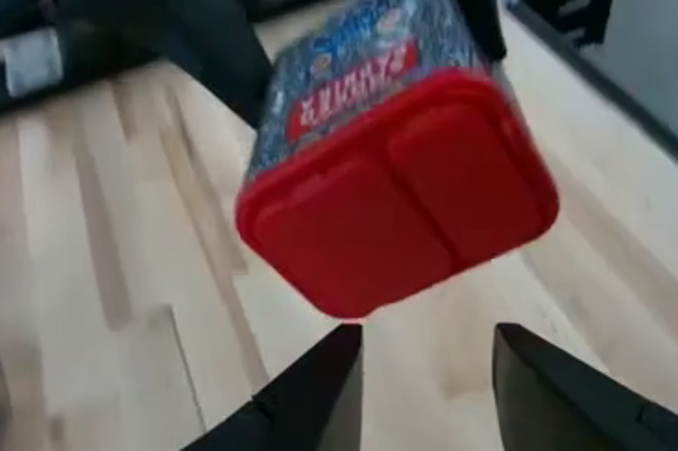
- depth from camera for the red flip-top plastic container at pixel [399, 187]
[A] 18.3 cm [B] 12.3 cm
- [B] 12.3 cm
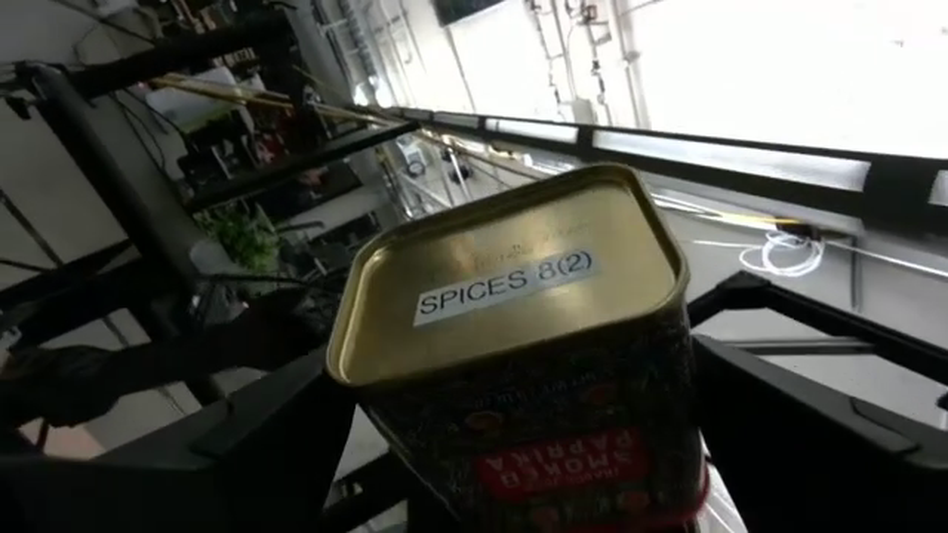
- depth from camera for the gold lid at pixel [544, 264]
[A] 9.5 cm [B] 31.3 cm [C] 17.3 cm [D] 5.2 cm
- [A] 9.5 cm
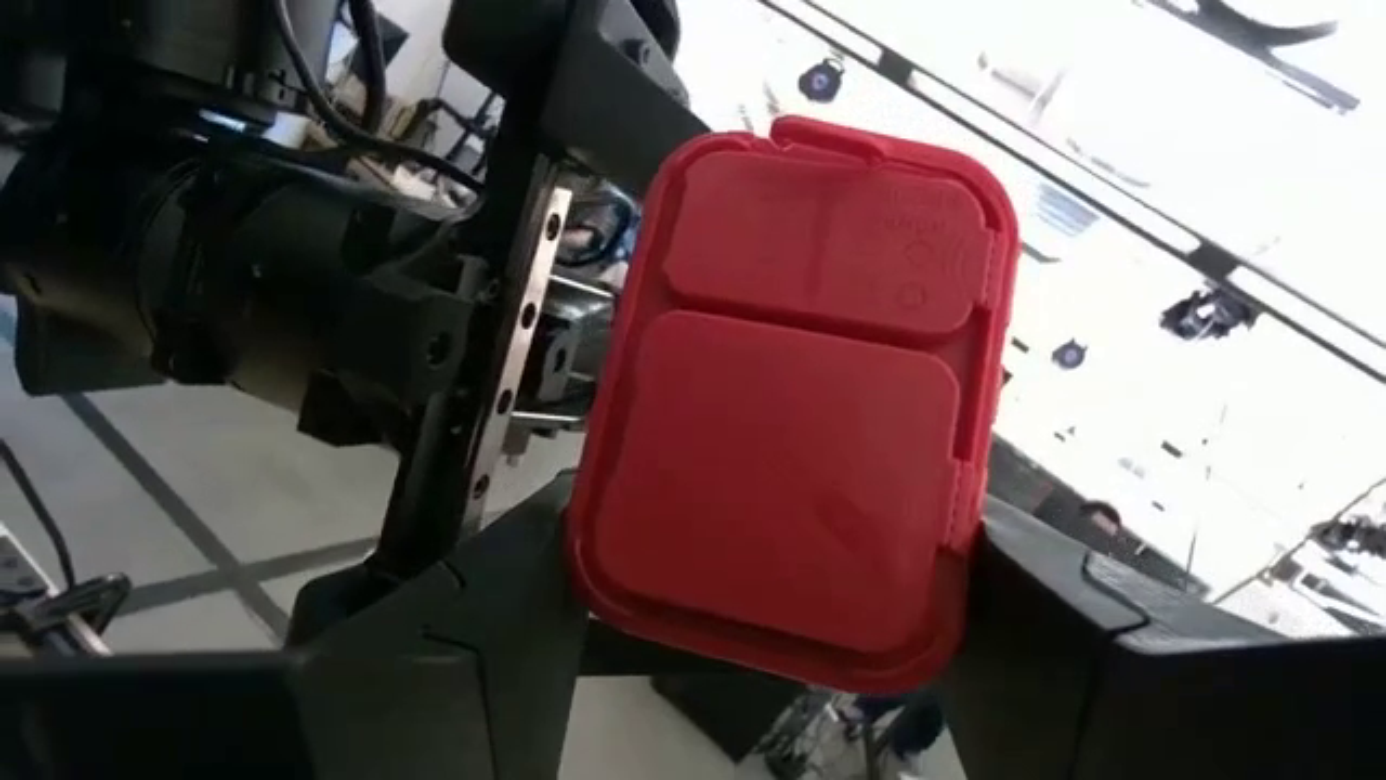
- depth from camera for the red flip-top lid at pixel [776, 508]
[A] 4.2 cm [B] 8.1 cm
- [B] 8.1 cm
